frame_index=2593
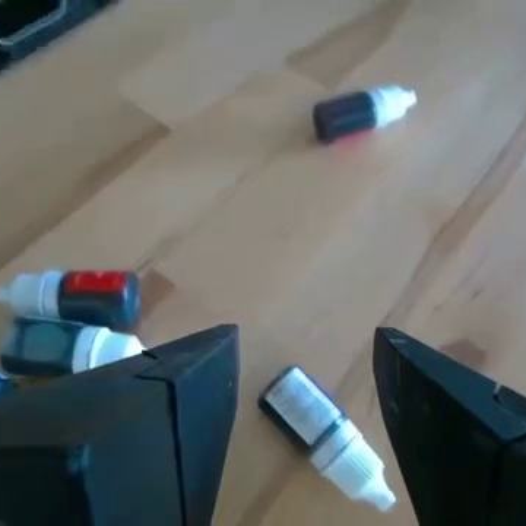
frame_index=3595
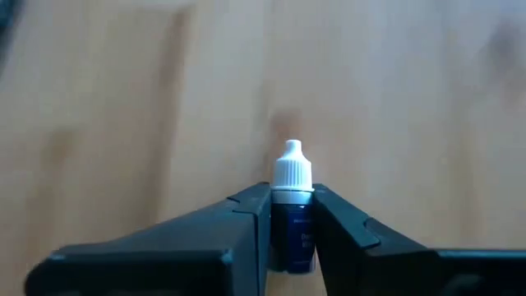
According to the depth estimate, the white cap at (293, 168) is 0.09 m from the camera.
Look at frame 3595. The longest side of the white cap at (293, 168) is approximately 0.02 m.
